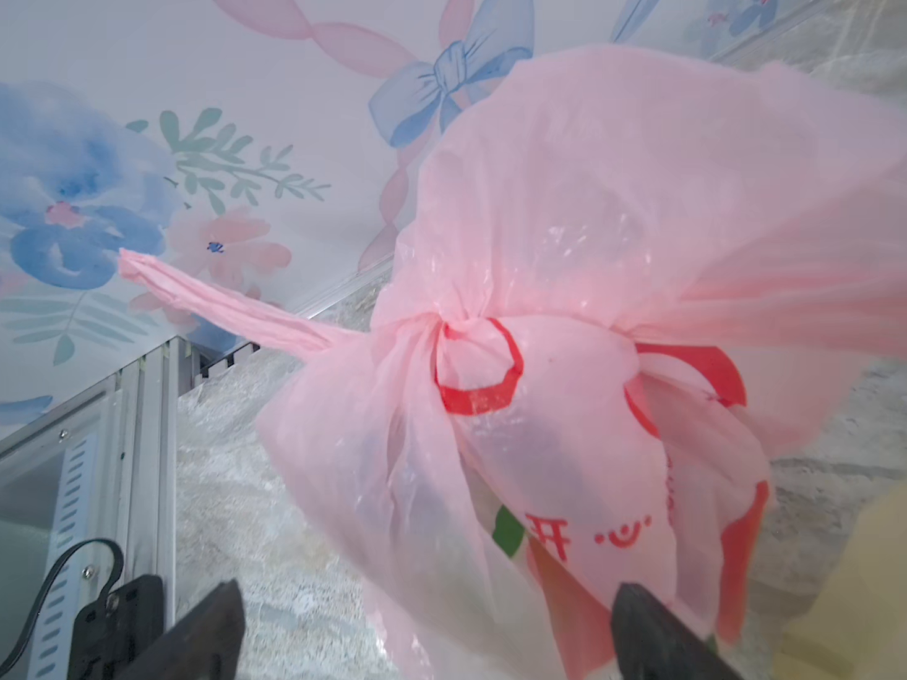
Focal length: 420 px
Along the gripper's pointing direction, the pink bag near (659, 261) lies ahead of the fingertips by 0.055 metres.
The distance separating the knot near (453, 63) from the fingertips is 0.351 metres.
Relative to the end effector, the pink bag falls on the right.
The gripper-frame vertical offset from the gripper line to the pink bag comes out to 0.062 metres up.
